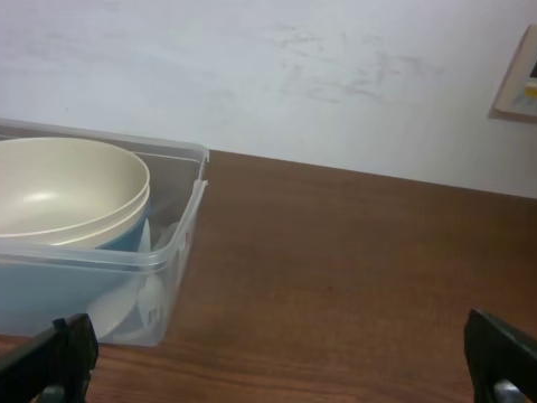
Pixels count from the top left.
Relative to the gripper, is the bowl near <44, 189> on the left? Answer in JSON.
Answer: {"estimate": true}
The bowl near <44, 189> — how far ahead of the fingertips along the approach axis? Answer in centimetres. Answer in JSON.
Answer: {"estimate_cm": 25.4}
